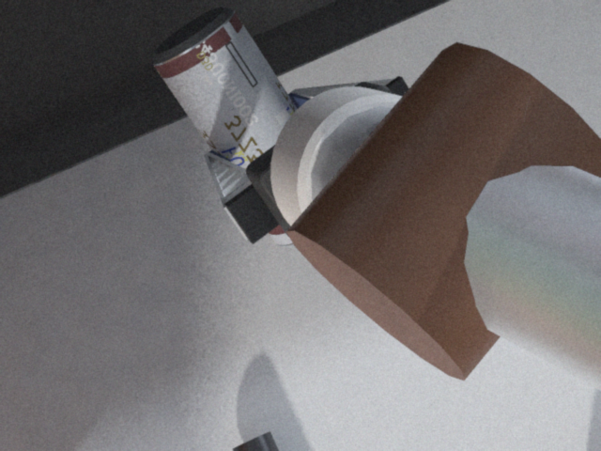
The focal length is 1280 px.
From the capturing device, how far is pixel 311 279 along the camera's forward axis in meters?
0.852

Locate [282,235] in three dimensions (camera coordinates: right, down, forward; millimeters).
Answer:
(-10, 6, 725)

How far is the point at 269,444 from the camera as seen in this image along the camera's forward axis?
81.2 centimetres

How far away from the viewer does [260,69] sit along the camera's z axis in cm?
69.7

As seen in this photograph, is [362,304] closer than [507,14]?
Yes

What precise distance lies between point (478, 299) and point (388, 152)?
0.060 m

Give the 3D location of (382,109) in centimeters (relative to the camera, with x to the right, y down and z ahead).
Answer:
(3.4, -4.7, 52.5)

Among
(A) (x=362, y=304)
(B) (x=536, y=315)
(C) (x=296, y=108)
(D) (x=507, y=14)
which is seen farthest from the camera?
(D) (x=507, y=14)

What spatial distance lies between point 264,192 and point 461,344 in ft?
0.543

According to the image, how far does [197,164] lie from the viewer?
866 millimetres

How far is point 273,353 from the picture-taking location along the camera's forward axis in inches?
33.21

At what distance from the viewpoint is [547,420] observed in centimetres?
83.5

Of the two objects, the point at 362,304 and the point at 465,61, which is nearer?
the point at 465,61

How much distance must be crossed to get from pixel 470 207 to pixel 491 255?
1.9cm

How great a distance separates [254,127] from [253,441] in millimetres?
220

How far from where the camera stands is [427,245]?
0.431 meters

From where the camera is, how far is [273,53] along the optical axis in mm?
957

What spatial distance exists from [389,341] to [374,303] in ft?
1.265

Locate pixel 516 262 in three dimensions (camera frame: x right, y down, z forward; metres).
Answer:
(0.071, 0.012, 0.419)

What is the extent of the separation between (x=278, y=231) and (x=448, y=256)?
0.301 metres

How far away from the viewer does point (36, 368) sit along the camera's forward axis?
84.3 cm

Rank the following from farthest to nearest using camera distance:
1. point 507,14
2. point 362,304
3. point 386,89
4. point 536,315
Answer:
point 507,14
point 386,89
point 362,304
point 536,315
